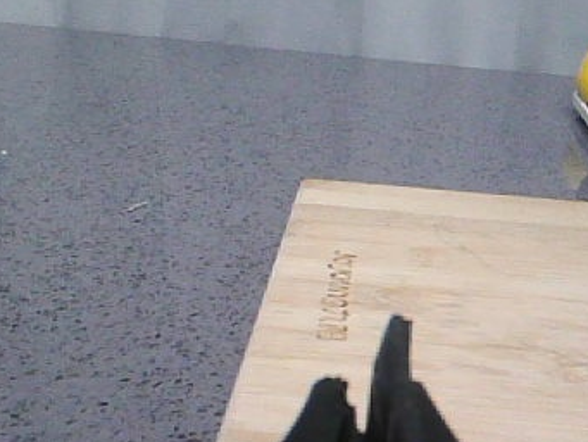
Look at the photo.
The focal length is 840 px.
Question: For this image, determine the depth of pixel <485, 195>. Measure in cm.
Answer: 40cm

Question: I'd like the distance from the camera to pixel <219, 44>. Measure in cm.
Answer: 79cm

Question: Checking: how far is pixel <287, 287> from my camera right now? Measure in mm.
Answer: 306mm

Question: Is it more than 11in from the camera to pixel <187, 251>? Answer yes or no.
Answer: Yes

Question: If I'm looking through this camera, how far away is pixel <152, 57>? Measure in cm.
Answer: 71cm

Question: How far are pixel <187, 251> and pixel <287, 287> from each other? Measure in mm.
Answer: 80mm

